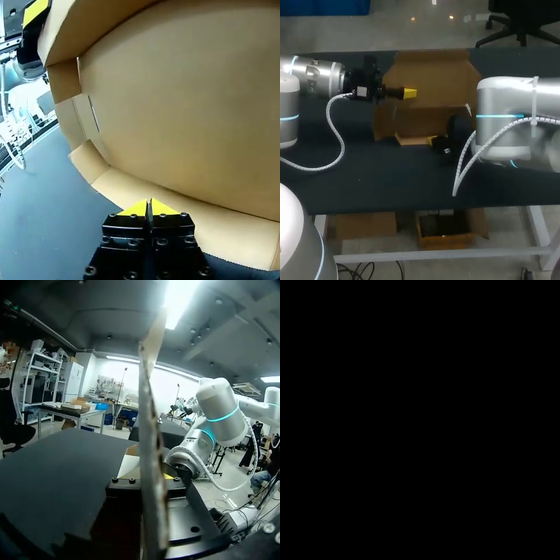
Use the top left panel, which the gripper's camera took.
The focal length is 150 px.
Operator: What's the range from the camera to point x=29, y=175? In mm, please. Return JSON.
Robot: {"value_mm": 250}
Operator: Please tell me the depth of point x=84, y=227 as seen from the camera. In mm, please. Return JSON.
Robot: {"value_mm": 106}
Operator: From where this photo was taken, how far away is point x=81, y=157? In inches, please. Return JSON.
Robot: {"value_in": 6.8}
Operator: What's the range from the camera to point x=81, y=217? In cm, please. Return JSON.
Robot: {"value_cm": 11.8}
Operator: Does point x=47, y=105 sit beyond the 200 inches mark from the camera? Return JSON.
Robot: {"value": false}
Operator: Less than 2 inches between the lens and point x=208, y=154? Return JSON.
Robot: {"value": false}
